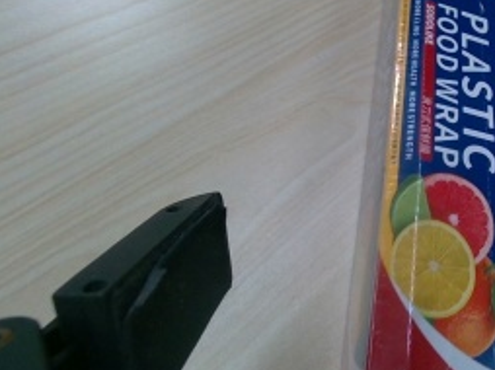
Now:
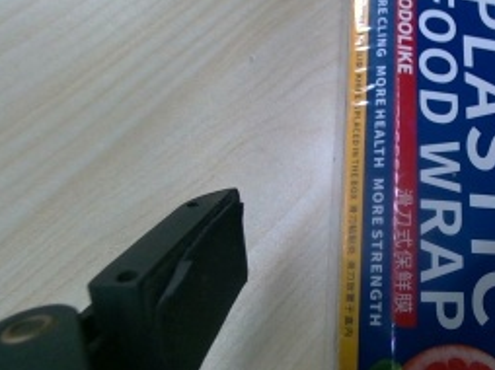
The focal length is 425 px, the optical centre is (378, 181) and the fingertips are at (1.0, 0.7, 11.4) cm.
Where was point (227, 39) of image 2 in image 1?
[304, 42]
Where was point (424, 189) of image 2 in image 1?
[438, 99]
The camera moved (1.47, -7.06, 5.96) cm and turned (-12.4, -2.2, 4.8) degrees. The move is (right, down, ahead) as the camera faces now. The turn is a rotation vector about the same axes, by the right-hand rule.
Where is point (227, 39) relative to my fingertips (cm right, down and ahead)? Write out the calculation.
Same point in image 1: (304, 42)
Lens distortion: small
With the camera's turn undone = (304, 42) rotated by (12.4, 2.2, -4.8) degrees = (298, -61)
Disparity in y = -61 - 39 = -100 px
Pixels from centre = -61 - 181 = -242 px
Depth = (focal length * move down - pixels from centre * move ahead) / disparity = (425 * (-7.06) - (-242) * 5.96) / (-100) = (-3000.5 - (-1442.32)) / (-100) = -1558.18 / (-100) = 15.6 cm
Right of the camera = (x - centre x) * depth / focal length = (227 - 378) * 15.6 / 425 = -5.5 cm
Down from the camera = (y - centre y) * depth / focal length = (39 - 181) * 15.6 / 425 = -5.2 cm
Offset = (right, down, depth) - fingertips = (-5.5, -5.2, 15.6) - (1.0, 0.7, 11.4) = (-6.5, -5.9, 4.2) cm
If I closed now, would that point be between the fingertips? no
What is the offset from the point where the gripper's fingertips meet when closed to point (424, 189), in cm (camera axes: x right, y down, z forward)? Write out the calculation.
Same point in image 1: (438, 99)
Lens distortion: small
With the camera's turn undone = (438, 99) rotated by (12.4, 2.2, -4.8) degrees = (448, -9)
Disparity in y = -9 - 189 = -198 px
Pixels from centre = -9 - 181 = -190 px
Depth = (focal length * move down - pixels from centre * move ahead) / disparity = (425 * (-7.06) - (-190) * 5.96) / (-198) = (-3000.5 - (-1132.4)) / (-198) = -1868.1 / (-198) = 9.4 cm
Right of the camera = (x - centre x) * depth / focal length = (424 - 378) * 9.4 / 425 = 1.0 cm
Down from the camera = (y - centre y) * depth / focal length = (189 - 181) * 9.4 / 425 = 0.2 cm
Offset = (right, down, depth) - fingertips = (1.0, 0.2, 9.4) - (1.0, 0.7, 11.4) = (0.0, -0.5, -2.0) cm
If I closed now, would that point be between the fingertips? maybe
